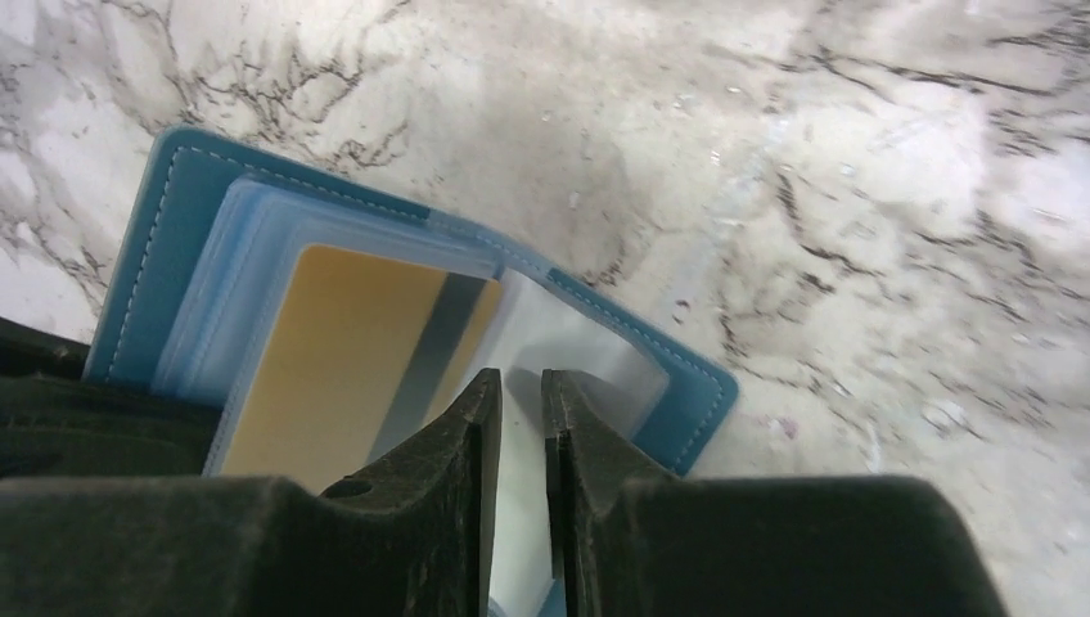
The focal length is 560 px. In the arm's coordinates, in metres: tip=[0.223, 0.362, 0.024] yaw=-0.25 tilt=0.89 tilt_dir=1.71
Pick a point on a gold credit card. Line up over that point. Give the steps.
Gold credit card: pixel (328, 360)
Going straight down, the gripper lands at: (532, 377)
Gap right in the image ≈ -0.027 m
Gap up in the image ≈ 0.010 m
Image right, in the arm's axes = (cos(yaw), sin(yaw)) = (cos(-0.25), sin(-0.25)) = (0.969, -0.247)
Image up, in the arm's axes = (-sin(yaw), cos(yaw)) = (0.247, 0.969)
Move = gap right × image right + gap up × image up = -0.027 × (0.969, -0.247) + 0.010 × (0.247, 0.969) = (-0.024, 0.016) m
Target = tip + move = (0.223, 0.362) + (-0.024, 0.016) = (0.199, 0.378) m
Distance to move = √((-0.024)² + 0.016²) = 0.029 m
Lined up before the move (within 0.02 m)? 0.029 ≥ 0.02, so no
